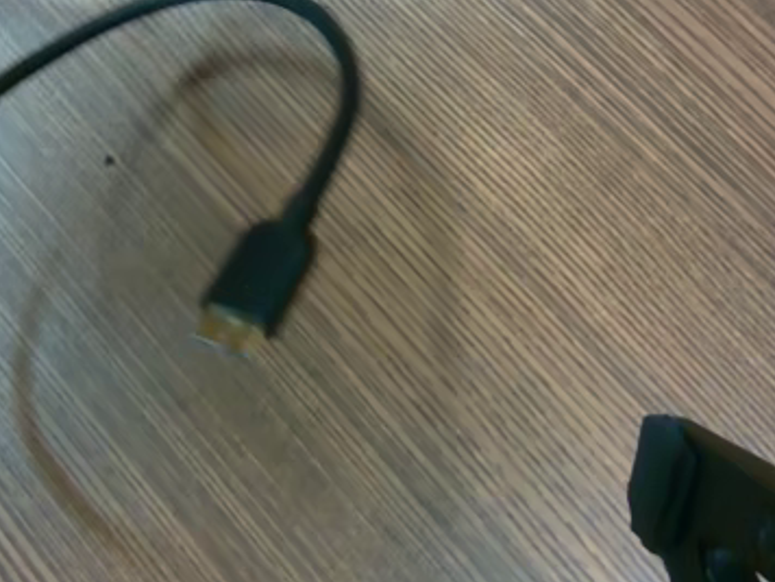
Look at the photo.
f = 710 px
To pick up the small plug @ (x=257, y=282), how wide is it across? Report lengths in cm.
around 2.4 cm

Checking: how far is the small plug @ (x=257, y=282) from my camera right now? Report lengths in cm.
around 22.2 cm

